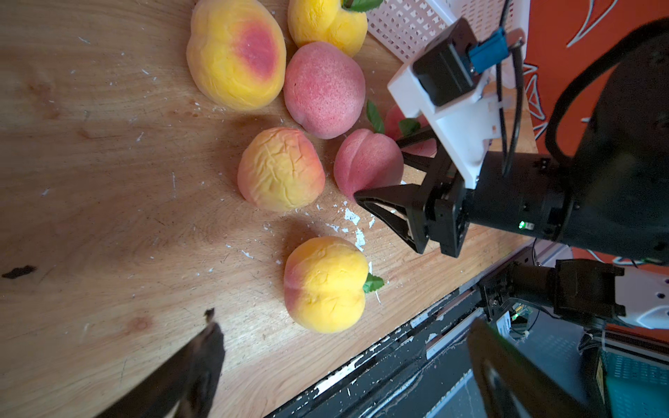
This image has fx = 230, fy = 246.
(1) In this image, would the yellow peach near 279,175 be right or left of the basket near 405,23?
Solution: left
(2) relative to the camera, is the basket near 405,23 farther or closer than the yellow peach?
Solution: farther
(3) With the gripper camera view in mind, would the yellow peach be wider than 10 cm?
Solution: no
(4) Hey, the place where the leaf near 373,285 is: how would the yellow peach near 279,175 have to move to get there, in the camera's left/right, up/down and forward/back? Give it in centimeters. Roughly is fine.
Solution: 8 cm to the right / 9 cm down / 5 cm forward
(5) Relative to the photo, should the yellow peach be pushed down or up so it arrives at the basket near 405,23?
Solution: up
